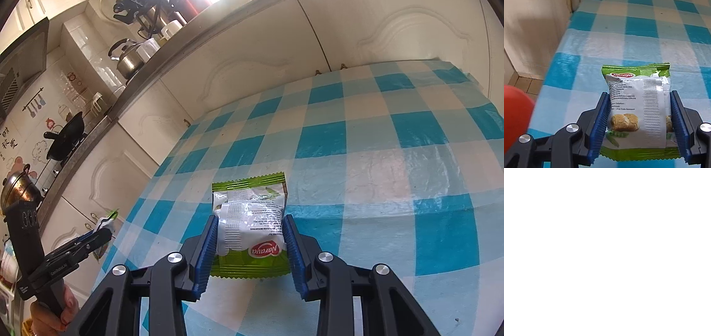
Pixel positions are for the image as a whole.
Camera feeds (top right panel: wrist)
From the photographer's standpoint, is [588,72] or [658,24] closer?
[588,72]

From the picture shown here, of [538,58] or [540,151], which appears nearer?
[540,151]

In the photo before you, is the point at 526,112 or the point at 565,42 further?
the point at 526,112

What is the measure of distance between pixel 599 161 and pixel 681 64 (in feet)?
0.552

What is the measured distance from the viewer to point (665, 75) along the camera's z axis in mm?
127

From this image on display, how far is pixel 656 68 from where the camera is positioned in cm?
13.0

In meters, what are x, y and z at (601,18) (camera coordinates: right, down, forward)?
(-0.013, -0.118, 0.287)

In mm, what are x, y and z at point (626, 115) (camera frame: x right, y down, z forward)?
(11, 20, 104)

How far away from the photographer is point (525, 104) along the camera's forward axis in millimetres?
292

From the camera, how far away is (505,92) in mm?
289

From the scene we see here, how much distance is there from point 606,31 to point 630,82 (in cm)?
17.0

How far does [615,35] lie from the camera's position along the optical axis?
0.257 metres

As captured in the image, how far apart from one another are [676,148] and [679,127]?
0.023 metres

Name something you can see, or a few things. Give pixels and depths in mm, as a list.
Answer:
- checked table (710,45): 248 mm

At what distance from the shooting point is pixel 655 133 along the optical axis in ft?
0.330

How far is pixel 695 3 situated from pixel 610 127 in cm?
39.7

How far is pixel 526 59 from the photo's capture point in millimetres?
725

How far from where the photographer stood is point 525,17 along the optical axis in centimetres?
52.6
